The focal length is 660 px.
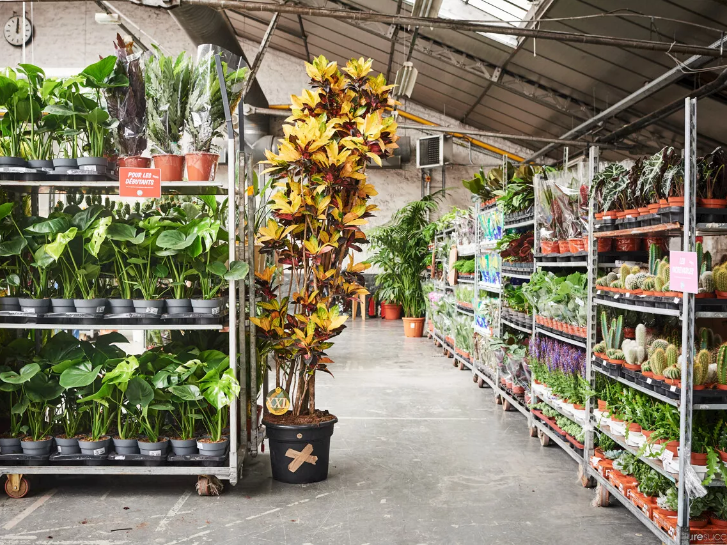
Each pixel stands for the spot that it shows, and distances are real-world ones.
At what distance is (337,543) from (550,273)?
7.89ft

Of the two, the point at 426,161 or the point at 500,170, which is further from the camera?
the point at 426,161

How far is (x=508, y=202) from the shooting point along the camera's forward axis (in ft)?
17.6

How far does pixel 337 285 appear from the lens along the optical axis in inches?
149

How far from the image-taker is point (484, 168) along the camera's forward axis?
1563cm

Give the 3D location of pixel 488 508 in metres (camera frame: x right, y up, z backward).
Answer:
(0.64, -1.21, -3.37)

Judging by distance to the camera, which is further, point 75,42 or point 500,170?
point 75,42

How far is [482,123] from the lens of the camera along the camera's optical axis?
14366 mm

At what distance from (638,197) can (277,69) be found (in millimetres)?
13015

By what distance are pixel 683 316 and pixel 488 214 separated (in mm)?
3806

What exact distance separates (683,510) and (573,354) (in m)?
1.46

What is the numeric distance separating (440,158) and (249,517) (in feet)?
37.1

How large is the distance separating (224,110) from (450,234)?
6.20 m

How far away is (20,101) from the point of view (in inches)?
135

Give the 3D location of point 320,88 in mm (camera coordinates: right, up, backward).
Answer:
(-242, 1040, -3716)

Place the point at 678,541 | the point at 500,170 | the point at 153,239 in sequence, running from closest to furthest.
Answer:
the point at 678,541 → the point at 153,239 → the point at 500,170

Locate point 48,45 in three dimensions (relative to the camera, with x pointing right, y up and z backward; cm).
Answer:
(-678, 490, -1417)

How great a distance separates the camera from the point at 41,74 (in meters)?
3.72

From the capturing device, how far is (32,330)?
401 centimetres

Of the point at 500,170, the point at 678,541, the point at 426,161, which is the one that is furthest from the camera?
the point at 426,161

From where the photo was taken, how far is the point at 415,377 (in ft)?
23.7

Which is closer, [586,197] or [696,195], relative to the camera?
[696,195]

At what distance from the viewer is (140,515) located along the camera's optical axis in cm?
323
